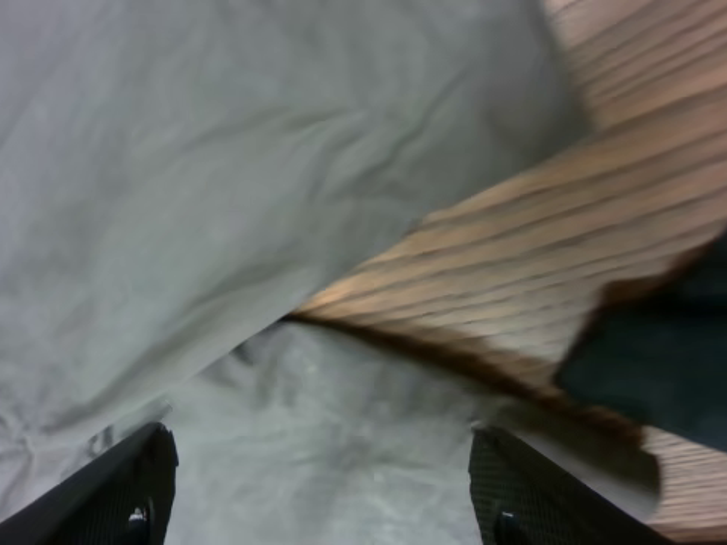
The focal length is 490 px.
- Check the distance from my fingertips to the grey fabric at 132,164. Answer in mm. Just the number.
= 156
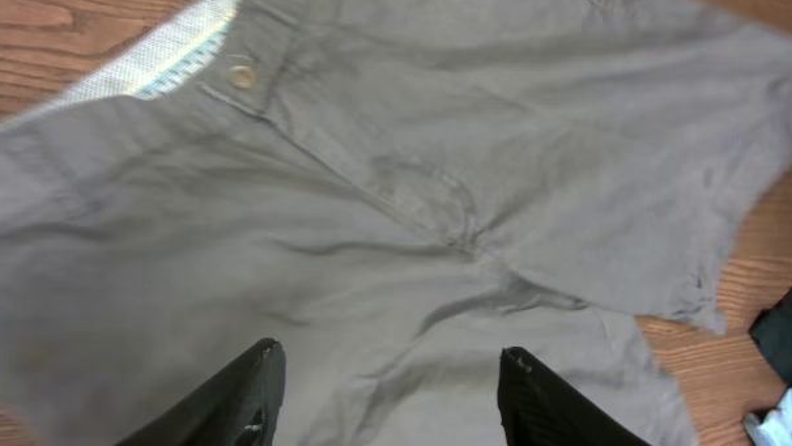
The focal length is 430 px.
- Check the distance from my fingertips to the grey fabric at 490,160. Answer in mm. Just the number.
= 264
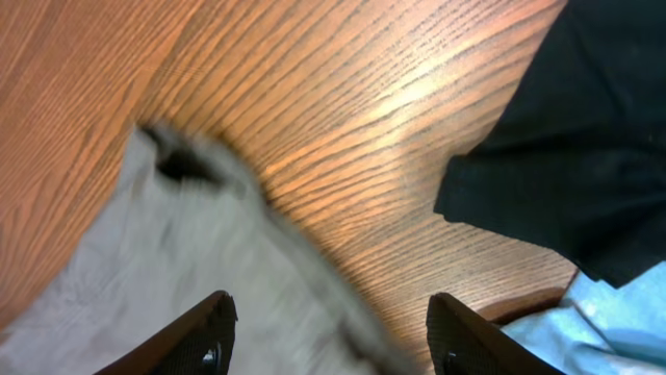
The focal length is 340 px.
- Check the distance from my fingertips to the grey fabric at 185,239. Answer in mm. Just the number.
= 235
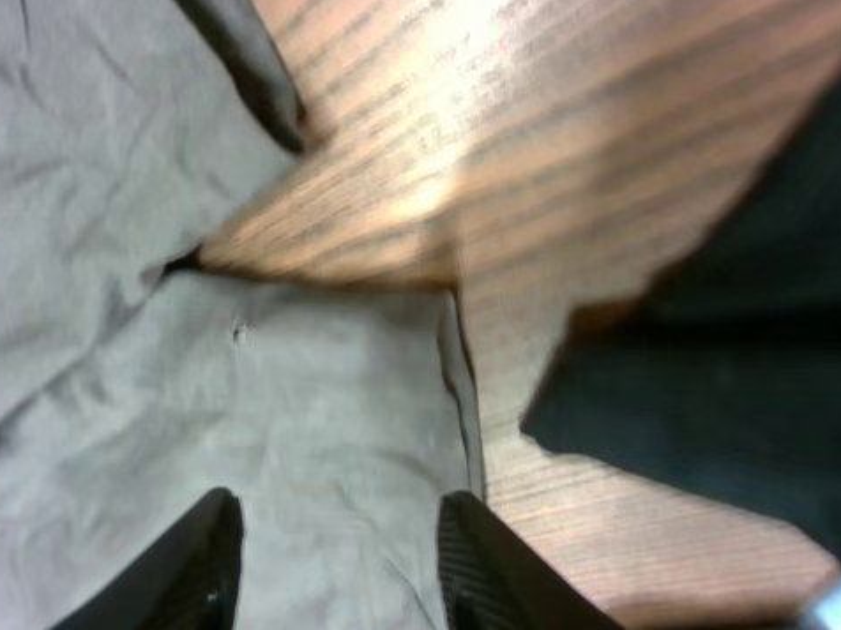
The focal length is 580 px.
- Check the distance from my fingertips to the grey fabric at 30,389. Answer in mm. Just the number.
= 181
